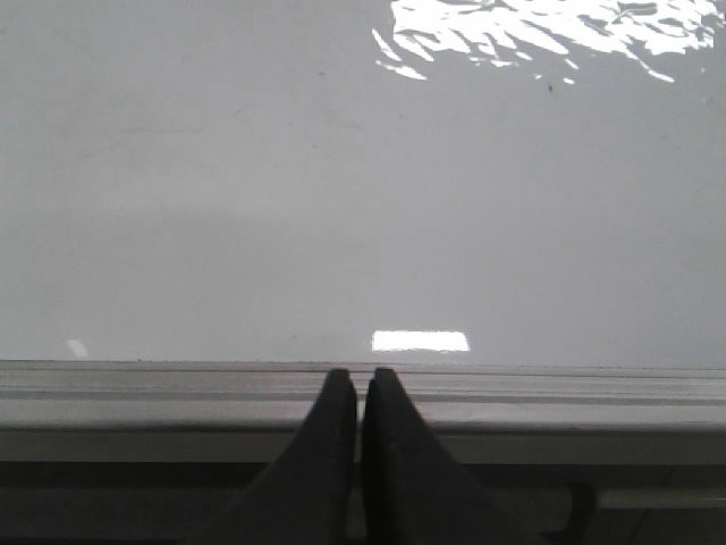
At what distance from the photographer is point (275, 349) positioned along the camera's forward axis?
0.18 metres

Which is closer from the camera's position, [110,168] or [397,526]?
[397,526]

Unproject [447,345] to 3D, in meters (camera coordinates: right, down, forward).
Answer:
(0.027, 0.031, 0.183)

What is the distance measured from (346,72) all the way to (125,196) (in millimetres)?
84

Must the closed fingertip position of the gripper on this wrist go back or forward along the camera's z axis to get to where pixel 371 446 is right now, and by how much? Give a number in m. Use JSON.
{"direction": "back", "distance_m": 0.022}

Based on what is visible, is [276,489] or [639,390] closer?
[276,489]

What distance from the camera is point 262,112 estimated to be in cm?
18.8

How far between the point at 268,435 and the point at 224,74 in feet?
0.39

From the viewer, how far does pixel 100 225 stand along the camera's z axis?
0.18m

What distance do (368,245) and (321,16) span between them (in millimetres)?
80

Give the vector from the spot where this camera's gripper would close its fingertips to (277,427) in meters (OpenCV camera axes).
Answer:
(-0.026, 0.021, 0.056)

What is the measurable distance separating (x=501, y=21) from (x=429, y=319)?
0.346 feet

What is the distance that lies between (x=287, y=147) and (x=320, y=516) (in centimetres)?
13.9

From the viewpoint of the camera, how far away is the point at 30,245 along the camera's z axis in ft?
0.59

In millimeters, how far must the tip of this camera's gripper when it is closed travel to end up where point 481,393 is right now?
74

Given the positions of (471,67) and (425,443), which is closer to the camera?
(425,443)

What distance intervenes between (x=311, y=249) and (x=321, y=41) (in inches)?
2.79

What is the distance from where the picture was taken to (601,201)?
18.9 cm

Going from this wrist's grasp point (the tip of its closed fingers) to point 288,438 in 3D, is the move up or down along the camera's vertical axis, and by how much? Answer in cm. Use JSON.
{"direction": "down", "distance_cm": 2.6}

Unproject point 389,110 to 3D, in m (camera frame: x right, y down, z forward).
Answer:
(0.009, -0.047, 0.190)

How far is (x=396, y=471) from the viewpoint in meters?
0.08

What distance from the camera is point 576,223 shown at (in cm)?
18.8

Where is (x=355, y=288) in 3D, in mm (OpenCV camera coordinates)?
(-3, 13, 184)

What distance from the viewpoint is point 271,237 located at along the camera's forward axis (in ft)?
0.60

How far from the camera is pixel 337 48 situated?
19.1cm
